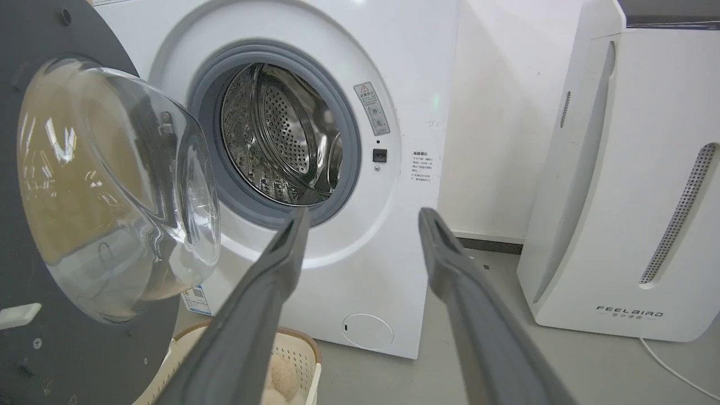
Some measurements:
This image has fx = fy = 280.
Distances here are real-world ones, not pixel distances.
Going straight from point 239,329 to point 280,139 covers 33.7 in.
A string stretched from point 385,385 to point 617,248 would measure 22.3 in.
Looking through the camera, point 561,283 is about 24.7 in away.
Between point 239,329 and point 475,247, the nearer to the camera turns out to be point 239,329.
